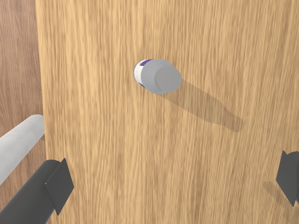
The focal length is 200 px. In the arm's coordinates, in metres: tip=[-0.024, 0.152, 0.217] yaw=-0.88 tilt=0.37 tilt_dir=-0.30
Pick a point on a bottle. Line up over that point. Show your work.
Bottle: at (160, 77)
Going straight down, the gripper lands at: (124, 91)
Gap right in the picture ≈ 0.030 m
Gap up in the picture ≈ 0.033 m
Picture right, in the arm's axes = (cos(yaw), sin(yaw)) = (cos(-0.88), sin(-0.88)) = (0.637, -0.771)
Picture up, in the arm's axes = (-sin(yaw), cos(yaw)) = (0.771, 0.637)
Move = gap right × picture right + gap up × picture up = 0.030 × (0.637, -0.771) + 0.033 × (0.771, 0.637) = (0.045, -0.002) m
Target = tip + move = (-0.024, 0.152) + (0.045, -0.002) = (0.021, 0.150) m
Distance to move = √(0.045² + (-0.002)²) = 0.045 m
Already lined up (within 0.02 m)? 0.045 ≥ 0.02, so no
